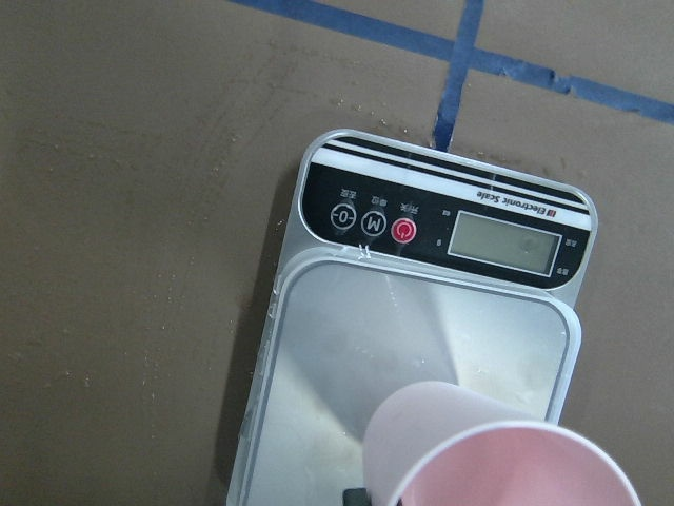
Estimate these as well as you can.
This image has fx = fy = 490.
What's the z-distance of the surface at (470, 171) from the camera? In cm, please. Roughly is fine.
Somewhere near 23 centimeters.
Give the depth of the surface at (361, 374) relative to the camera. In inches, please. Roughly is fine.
Somewhere near 9 inches.
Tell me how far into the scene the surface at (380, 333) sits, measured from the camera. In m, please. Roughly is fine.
I'd estimate 0.22 meters.
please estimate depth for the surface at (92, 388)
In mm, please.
That's 244 millimeters.
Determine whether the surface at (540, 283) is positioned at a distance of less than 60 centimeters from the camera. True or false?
True
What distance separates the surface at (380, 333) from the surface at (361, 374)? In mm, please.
Approximately 21 millimeters.
